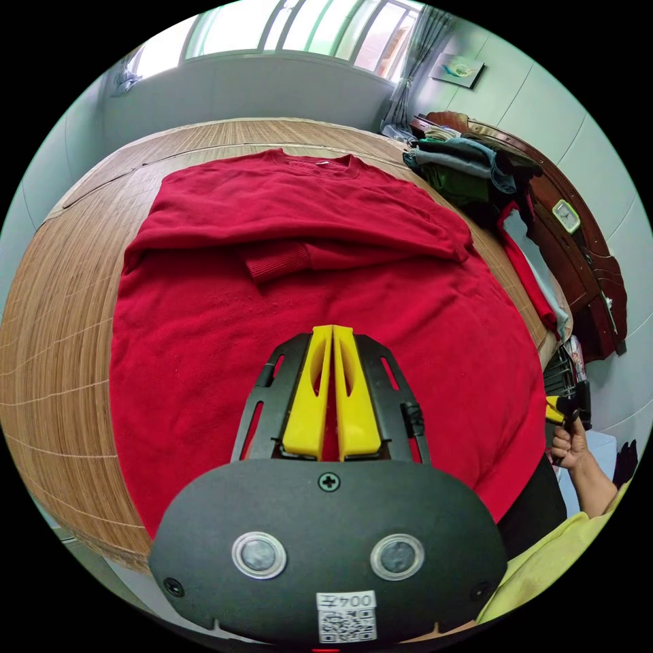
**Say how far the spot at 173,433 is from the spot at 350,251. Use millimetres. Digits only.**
262

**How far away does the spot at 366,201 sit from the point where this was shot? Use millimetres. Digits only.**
315

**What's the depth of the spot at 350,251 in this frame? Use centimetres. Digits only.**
22.6

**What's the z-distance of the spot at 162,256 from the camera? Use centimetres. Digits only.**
16.5

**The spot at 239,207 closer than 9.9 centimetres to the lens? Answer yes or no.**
No

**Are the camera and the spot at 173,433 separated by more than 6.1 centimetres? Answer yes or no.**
Yes

